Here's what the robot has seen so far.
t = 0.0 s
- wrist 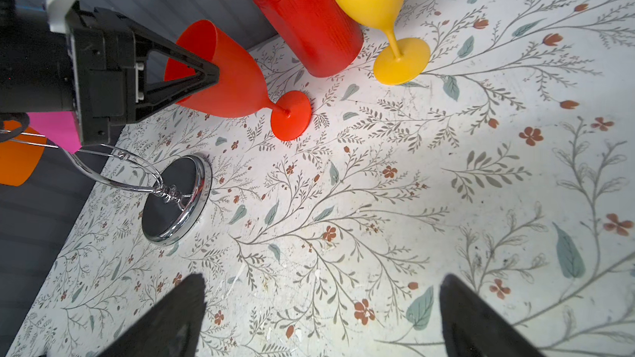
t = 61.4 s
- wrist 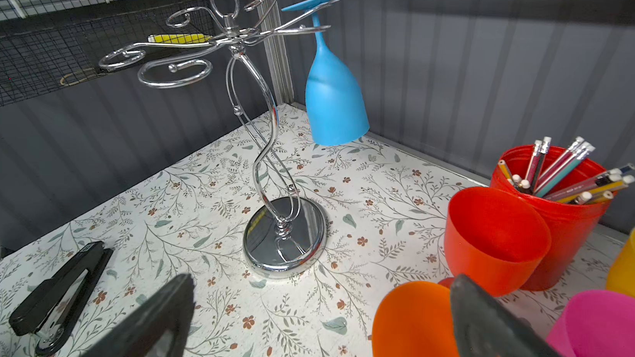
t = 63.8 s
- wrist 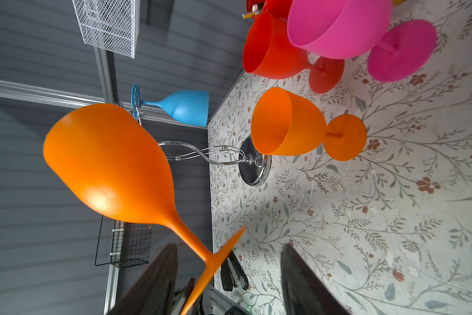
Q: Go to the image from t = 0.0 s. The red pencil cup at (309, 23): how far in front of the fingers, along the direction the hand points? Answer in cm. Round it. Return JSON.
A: {"value_cm": 30}
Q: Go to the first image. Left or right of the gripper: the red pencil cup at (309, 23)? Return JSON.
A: {"value": "left"}
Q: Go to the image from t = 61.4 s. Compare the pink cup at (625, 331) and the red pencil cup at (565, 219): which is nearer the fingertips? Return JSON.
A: {"value": "pink cup"}
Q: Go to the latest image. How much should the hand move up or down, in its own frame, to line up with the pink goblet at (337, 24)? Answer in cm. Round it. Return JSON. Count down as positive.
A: {"down_cm": -11}
